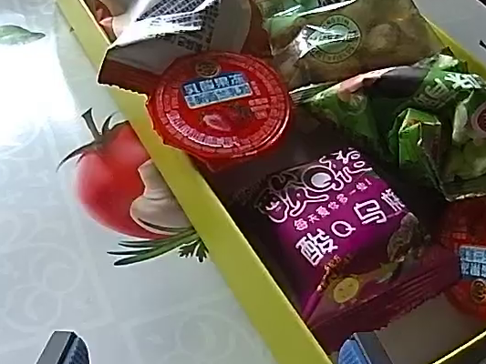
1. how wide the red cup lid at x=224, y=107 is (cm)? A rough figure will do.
5 centimeters
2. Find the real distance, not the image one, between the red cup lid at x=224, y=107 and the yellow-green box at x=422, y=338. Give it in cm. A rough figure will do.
10 centimeters
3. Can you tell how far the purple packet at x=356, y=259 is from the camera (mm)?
160 millimeters
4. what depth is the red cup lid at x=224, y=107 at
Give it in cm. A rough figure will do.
18 centimeters
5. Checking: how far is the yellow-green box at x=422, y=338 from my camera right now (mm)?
179 millimeters
